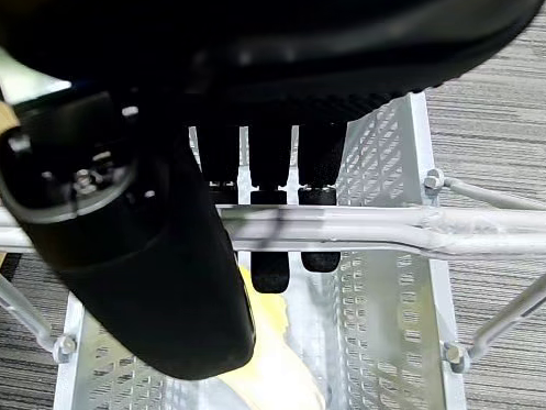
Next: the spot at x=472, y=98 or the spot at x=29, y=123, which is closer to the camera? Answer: spot at x=29, y=123
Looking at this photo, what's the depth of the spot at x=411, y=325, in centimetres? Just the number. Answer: 24.8
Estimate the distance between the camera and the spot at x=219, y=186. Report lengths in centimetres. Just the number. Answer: 12.0
